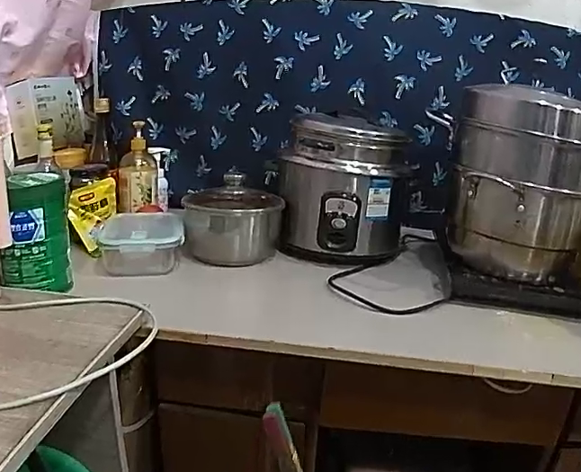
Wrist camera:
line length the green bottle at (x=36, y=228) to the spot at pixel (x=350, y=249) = 53.9 cm
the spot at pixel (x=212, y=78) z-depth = 124.6 cm
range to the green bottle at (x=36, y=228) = 76.6 cm
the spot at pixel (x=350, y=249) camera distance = 99.9 cm
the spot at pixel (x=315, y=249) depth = 100.9 cm
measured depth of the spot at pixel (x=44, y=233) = 77.7 cm
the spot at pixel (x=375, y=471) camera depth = 111.4 cm
